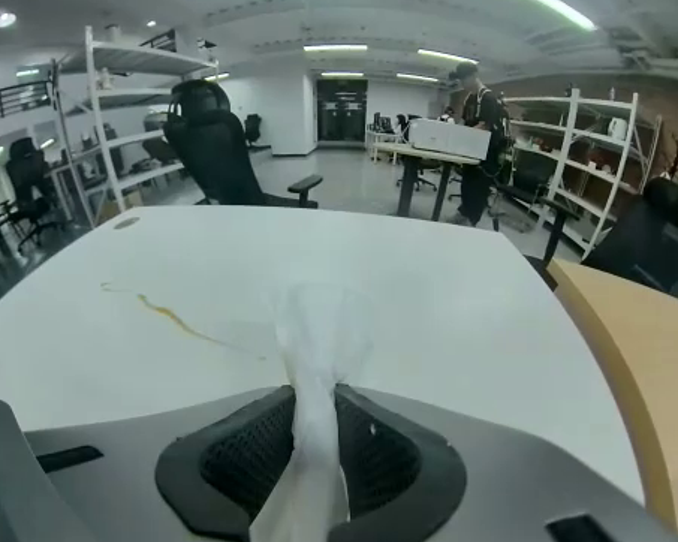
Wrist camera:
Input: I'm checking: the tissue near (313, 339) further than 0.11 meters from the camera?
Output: Yes
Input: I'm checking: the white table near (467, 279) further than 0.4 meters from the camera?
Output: No
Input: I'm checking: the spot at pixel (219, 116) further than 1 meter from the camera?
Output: No
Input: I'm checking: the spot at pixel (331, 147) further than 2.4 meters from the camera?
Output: Yes
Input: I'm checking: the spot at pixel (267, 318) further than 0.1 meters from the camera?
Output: Yes
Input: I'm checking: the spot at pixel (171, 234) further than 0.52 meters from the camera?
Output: No
